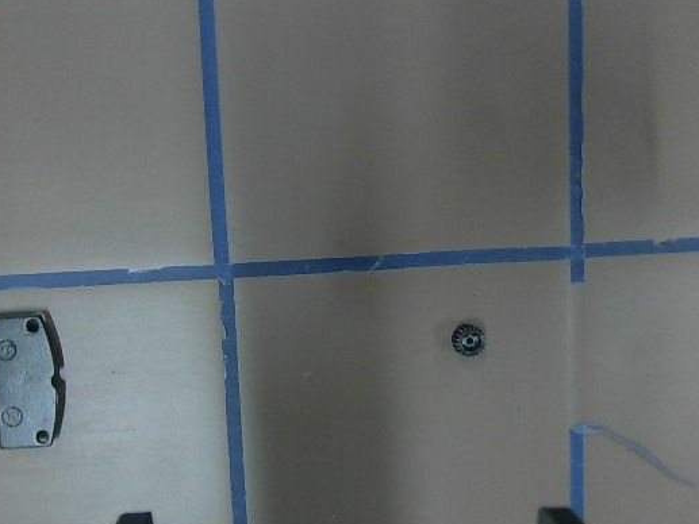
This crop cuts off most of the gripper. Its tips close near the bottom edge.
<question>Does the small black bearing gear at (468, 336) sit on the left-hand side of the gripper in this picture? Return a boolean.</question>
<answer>False</answer>
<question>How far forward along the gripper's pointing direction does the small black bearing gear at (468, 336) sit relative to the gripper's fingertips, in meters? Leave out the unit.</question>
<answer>0.274</answer>
